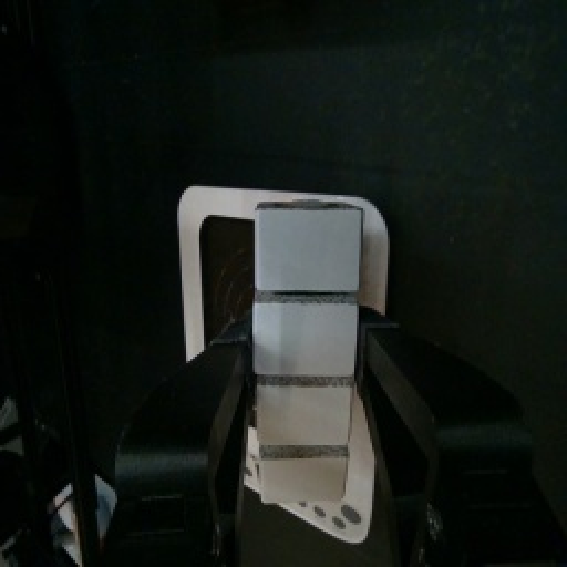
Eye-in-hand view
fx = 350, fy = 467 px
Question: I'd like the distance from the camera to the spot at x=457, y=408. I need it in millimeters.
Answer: I'd say 77 mm.

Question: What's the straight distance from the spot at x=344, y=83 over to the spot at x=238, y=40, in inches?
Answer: About 2.9 in apart.

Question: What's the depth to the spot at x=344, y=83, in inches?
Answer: 6.9 in, roughly.

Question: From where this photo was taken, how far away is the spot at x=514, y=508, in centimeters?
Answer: Estimated at 6.9 cm.

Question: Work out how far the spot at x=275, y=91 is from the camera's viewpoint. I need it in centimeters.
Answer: About 19.8 cm.

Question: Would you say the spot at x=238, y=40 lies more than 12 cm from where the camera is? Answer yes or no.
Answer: yes

